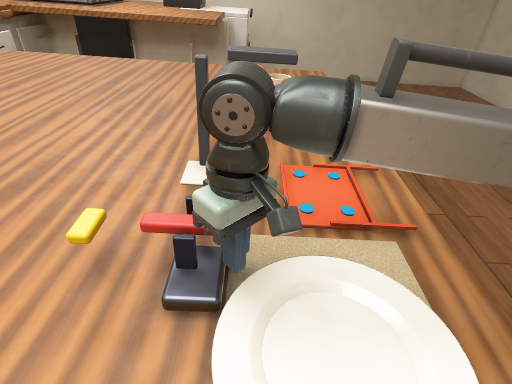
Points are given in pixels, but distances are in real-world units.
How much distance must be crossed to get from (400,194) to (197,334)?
20.56 inches

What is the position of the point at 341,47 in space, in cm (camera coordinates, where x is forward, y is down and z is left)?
(447.5, -212.2, -125.6)

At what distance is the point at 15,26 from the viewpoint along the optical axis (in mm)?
2587

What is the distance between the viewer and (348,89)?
264mm

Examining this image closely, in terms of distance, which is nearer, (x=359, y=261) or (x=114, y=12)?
(x=359, y=261)

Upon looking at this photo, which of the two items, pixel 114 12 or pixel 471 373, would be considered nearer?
pixel 471 373

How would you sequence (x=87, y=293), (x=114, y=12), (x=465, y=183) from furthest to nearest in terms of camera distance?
1. (x=114, y=12)
2. (x=465, y=183)
3. (x=87, y=293)

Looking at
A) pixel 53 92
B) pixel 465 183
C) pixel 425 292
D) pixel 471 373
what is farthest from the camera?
pixel 465 183

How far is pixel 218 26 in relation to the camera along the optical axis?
2.913 metres

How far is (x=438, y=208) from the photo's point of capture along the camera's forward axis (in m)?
2.028

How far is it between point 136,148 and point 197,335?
54.2 centimetres

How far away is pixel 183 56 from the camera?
120.74 inches

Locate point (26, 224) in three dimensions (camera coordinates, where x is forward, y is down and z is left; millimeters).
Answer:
(524, 56, 395)

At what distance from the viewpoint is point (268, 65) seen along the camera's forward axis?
15.164 feet

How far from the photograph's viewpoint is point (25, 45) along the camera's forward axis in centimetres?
266.6

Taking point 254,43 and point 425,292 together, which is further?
point 254,43

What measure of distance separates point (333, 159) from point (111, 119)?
828 millimetres

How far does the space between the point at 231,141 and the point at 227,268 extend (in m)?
0.250

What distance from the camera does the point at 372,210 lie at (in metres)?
0.621

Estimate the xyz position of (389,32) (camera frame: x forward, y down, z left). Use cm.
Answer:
(436.0, -228.2, -191.0)

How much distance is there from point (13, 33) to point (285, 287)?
3.330 meters

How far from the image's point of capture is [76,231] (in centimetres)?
39.2

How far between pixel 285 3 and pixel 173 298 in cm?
467.6
